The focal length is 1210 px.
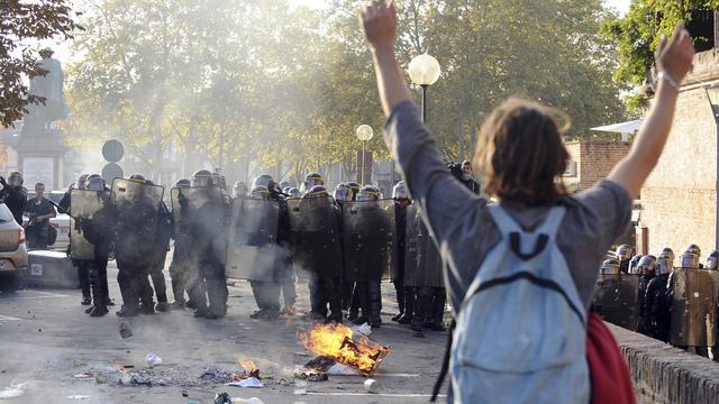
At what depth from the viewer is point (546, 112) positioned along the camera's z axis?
299 cm

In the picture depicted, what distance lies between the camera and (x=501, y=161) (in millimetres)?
2924

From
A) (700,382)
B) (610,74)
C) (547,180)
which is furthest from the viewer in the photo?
(610,74)

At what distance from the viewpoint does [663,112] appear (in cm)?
319

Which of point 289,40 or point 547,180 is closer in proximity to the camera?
point 547,180

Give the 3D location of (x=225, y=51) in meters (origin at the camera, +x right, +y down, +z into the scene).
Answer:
(-5.58, -6.28, 50.09)

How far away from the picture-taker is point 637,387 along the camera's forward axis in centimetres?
694

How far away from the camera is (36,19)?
49.9ft

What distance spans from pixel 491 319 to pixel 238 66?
47.7m

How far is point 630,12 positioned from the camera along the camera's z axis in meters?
27.8

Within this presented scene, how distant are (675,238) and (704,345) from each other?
1186 centimetres

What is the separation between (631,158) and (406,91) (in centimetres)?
61

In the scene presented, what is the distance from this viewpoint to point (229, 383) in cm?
1034

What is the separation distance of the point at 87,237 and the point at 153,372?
5442 mm

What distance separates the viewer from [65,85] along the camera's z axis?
55.5 meters

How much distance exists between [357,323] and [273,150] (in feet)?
135

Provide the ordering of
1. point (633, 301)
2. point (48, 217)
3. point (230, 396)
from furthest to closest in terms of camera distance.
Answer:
point (48, 217) → point (633, 301) → point (230, 396)

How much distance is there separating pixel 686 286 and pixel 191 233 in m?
6.47

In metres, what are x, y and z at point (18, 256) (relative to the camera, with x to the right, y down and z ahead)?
(-5.17, 0.83, 18.28)

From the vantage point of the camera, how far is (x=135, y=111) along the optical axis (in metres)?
54.4

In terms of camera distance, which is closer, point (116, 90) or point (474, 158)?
point (474, 158)

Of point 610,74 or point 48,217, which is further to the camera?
point 610,74

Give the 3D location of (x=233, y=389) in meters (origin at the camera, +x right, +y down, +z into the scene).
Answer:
(-1.05, 1.57, 10.06)
